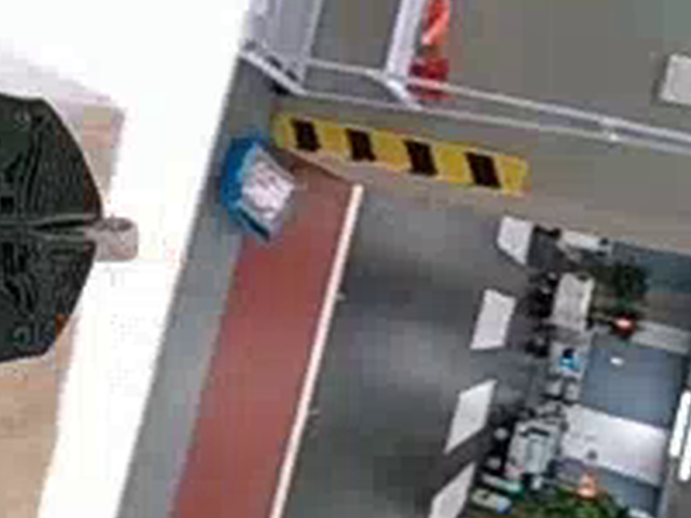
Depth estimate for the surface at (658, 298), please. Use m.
12.92 m or so.
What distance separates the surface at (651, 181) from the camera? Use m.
1.94 m or so.
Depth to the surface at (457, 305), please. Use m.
It's roughly 5.77 m from the lens.
